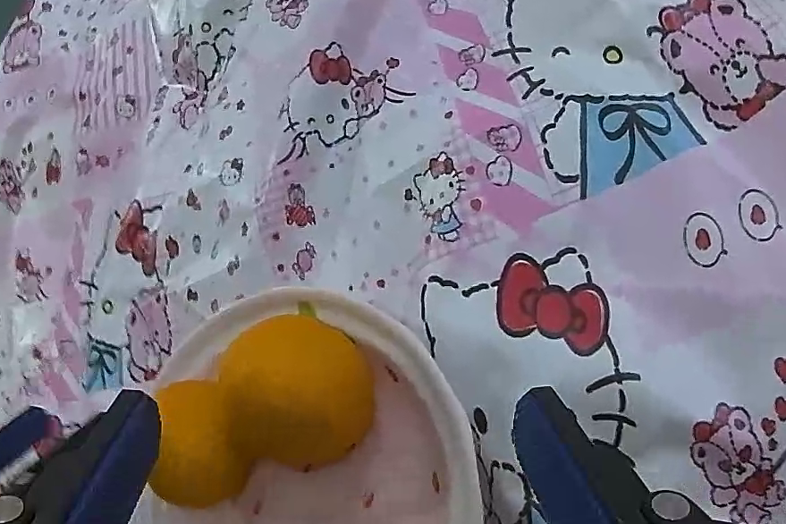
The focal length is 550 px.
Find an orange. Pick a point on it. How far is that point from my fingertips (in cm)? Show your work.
Where the fingertips would meet: at (341, 405), depth ≈ 12.9 cm
Orange: at (296, 384), depth ≈ 19.8 cm
Forward = object depth - fingertip depth = 19.8 - 12.9 = 6.9 cm
Right of the fingertips ≈ -1.6 cm
Down from the fingertips ≈ 1.2 cm
Distance = √(forward² + right² + down²) = √(6.9² + (-1.6)² + 1.2²) = 7.2 cm
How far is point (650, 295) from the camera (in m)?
0.161
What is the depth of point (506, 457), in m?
0.176
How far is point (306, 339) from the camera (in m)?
0.206
